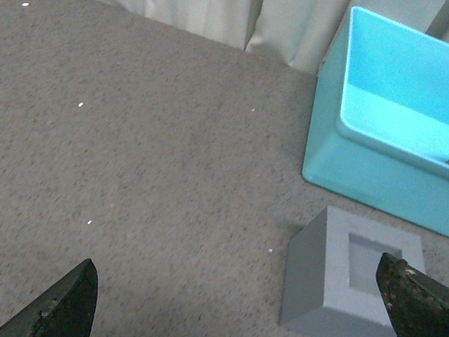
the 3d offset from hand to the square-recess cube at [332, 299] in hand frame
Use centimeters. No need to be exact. 9 to the right; 12 down; 10 forward
